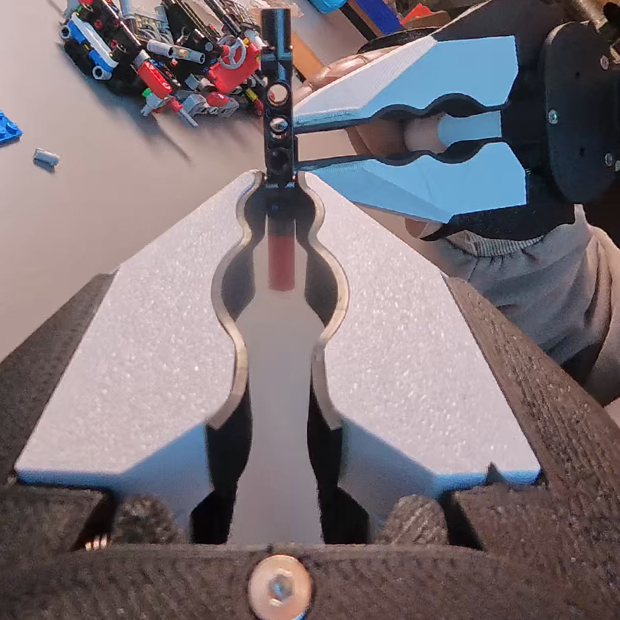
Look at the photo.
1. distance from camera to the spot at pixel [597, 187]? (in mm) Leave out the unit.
223
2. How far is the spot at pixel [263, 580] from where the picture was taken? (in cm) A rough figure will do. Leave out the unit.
6
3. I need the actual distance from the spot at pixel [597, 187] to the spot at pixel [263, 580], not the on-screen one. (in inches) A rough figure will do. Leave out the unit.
9
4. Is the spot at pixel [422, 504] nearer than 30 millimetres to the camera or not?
No.
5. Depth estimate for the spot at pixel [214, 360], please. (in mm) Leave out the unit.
81
